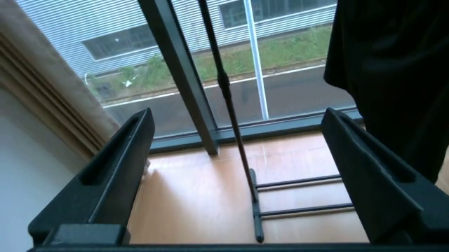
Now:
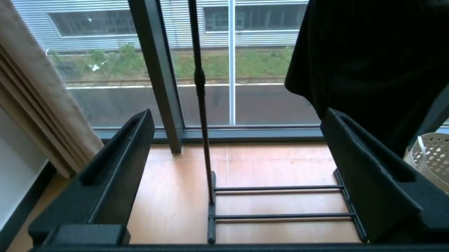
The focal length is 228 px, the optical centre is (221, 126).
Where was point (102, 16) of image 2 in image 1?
[126, 34]
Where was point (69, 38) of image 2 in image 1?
[102, 61]
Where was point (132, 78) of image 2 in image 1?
[162, 87]
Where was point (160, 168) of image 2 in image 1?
[199, 171]
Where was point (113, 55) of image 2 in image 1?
[142, 69]
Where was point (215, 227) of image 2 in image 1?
[261, 224]
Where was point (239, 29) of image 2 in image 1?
[258, 19]
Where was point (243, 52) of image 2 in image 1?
[265, 42]
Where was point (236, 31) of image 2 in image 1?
[256, 22]
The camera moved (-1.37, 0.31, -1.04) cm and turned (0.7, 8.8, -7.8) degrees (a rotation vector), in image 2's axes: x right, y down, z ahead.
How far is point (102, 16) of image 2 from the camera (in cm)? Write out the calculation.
Same point in image 1: (126, 34)
Lens distortion: small
Corrected for the turn = (126, 34) rotated by (-0.7, -8.8, 7.8) degrees = (97, 15)
Disparity in x = 97 − 102 = -5 px, too small to triangulate
Depth ≈ 109.4 cm
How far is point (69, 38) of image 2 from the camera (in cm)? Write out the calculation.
Same point in image 1: (102, 61)
Lens distortion: small
Corrected for the turn = (102, 61) rotated by (-0.7, -8.8, 7.8) degrees = (65, 38)
Disparity in x = 65 − 69 = -4 px, too small to triangulate
Depth ≈ 117.2 cm
